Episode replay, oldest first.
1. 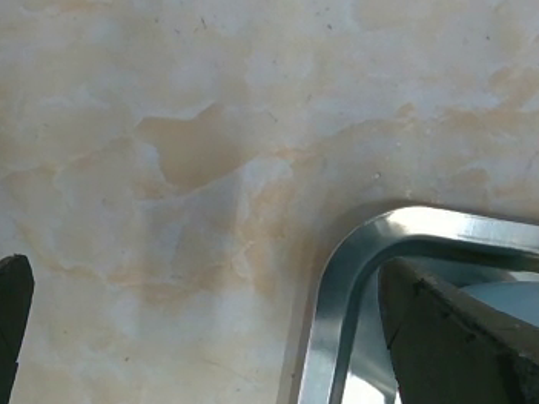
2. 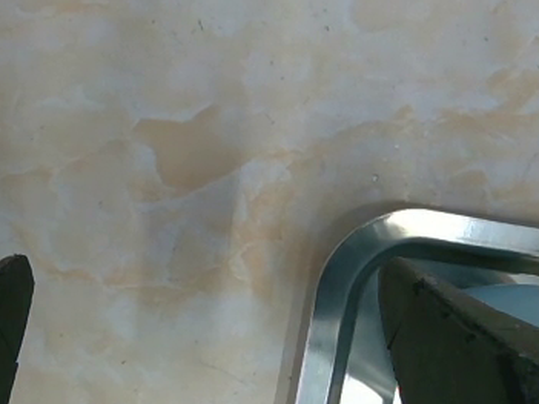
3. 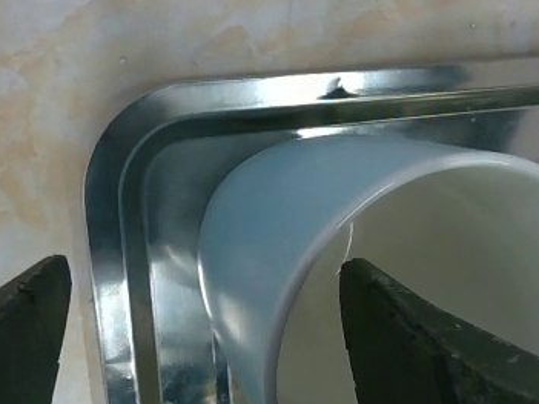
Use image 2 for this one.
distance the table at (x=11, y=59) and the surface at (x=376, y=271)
Around 15.1 cm.

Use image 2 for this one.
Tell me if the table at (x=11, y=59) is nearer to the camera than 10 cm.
Nope.

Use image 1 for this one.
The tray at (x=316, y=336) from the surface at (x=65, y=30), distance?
My estimate is 14.2 cm.

